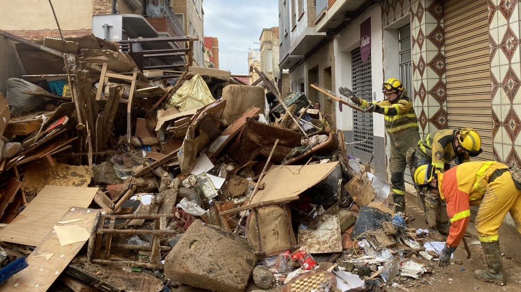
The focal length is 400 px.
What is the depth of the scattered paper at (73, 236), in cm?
382.6
